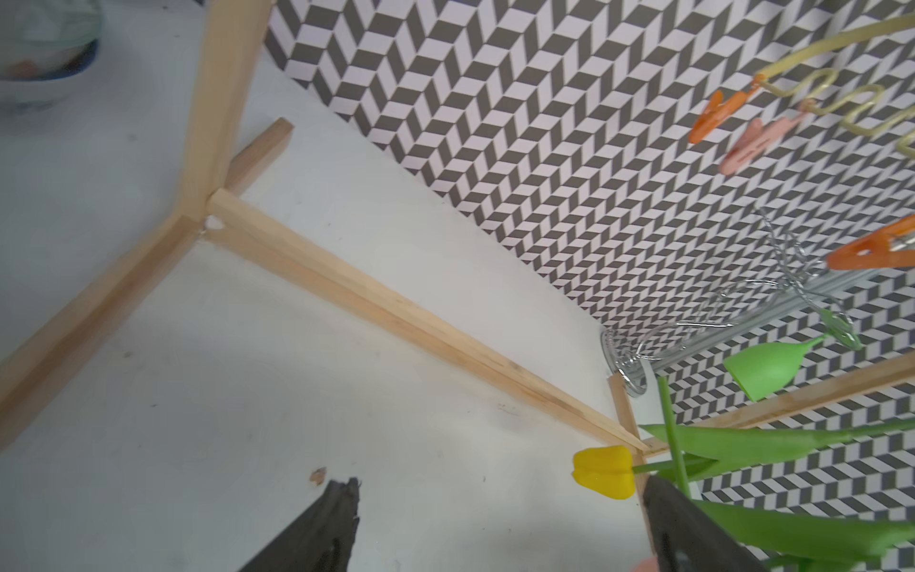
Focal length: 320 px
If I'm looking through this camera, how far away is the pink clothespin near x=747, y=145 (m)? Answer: 0.46 m
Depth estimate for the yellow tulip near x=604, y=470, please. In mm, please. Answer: 236 mm
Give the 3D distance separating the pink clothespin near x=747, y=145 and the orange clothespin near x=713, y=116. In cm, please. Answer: 8 cm
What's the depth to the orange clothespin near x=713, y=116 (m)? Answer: 0.43 m
